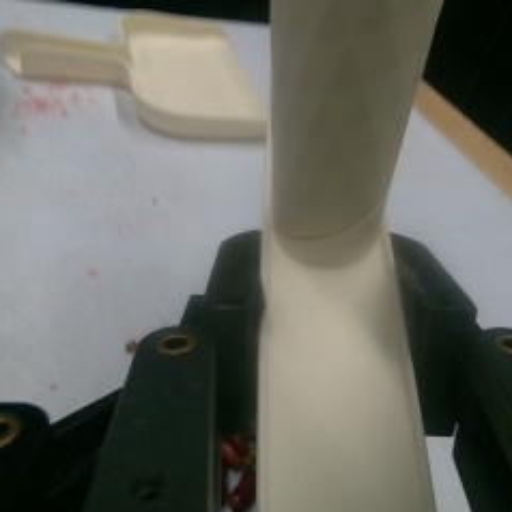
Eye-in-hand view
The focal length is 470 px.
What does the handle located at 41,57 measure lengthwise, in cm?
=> 8.4 cm.
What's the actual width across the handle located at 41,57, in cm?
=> 2.9 cm.
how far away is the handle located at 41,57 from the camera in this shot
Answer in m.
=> 0.318 m.
